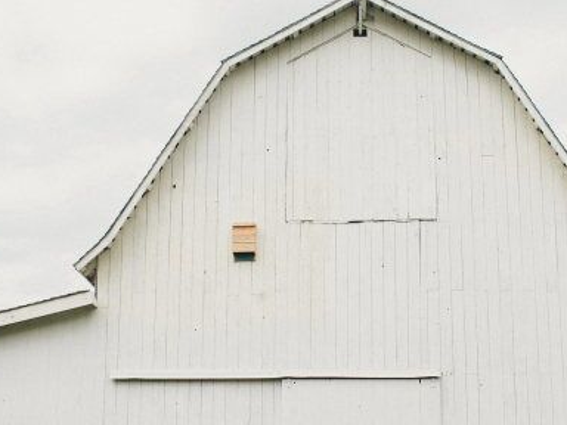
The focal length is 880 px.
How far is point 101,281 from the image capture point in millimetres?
13312

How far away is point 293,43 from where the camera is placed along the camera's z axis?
45.3 feet

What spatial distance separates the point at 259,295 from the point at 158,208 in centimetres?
205

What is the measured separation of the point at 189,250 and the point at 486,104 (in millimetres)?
5092

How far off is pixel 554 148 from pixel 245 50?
4.93 metres

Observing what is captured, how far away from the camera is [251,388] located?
1283 centimetres

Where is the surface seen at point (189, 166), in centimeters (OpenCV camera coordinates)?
(-143, -71, 1357)

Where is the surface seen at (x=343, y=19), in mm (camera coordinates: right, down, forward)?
(946, -3036, 13868)

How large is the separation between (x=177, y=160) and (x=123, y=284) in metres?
2.06

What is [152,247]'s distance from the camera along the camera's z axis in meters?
13.4

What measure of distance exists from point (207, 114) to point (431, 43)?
3.68 meters

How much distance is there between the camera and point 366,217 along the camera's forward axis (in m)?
13.2

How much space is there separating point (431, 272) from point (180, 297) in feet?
12.4

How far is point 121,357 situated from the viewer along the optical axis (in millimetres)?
13035

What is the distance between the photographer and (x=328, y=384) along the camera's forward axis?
12.7 m

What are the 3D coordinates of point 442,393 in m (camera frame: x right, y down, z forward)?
(2.31, 2.63, 12.60)

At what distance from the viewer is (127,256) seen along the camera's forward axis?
43.8ft

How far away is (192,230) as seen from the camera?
1338 cm
